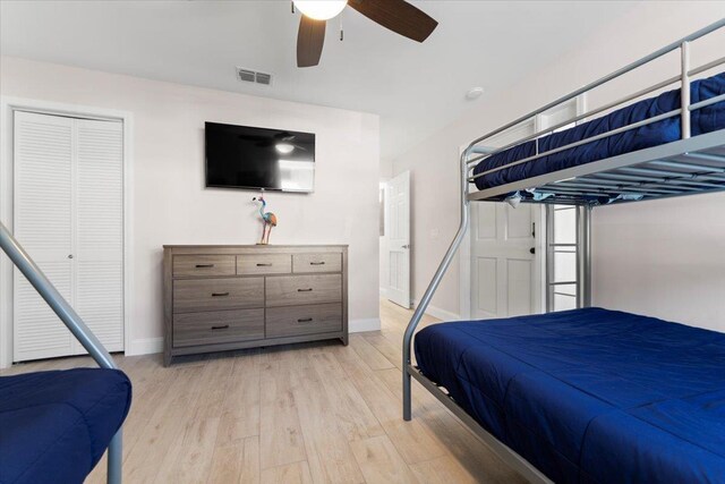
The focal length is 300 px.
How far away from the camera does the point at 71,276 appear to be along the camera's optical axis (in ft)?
8.32

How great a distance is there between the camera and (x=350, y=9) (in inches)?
74.6

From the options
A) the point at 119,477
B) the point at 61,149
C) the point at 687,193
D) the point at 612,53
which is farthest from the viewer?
the point at 61,149

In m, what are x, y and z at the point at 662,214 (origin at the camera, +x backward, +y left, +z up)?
(-1.80, -1.83, 0.17)

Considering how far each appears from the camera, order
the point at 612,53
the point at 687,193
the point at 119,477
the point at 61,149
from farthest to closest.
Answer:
1. the point at 61,149
2. the point at 612,53
3. the point at 687,193
4. the point at 119,477

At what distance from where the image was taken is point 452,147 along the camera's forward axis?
11.7 feet

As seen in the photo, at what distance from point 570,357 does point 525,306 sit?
1.88 metres

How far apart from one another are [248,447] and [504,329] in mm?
1362

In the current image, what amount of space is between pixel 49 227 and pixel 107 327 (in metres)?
0.96

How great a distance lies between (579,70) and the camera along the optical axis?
7.37 ft

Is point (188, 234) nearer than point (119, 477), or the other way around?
point (119, 477)

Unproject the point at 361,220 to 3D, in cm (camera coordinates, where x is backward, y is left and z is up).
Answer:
(-335, 1, 24)

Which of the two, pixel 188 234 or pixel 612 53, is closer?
pixel 612 53

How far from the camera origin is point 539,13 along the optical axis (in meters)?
1.94

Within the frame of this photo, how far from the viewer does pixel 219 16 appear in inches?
77.9

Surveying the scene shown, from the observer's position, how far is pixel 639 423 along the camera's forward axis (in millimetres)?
662

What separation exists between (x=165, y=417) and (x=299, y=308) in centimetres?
121

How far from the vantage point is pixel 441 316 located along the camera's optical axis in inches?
147

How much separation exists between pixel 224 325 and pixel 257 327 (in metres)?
0.26

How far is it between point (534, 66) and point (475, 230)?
1.62m

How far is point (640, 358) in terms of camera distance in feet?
3.46

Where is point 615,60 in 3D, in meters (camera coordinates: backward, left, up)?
(-2.02, -1.73, 1.24)

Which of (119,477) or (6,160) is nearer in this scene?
(119,477)
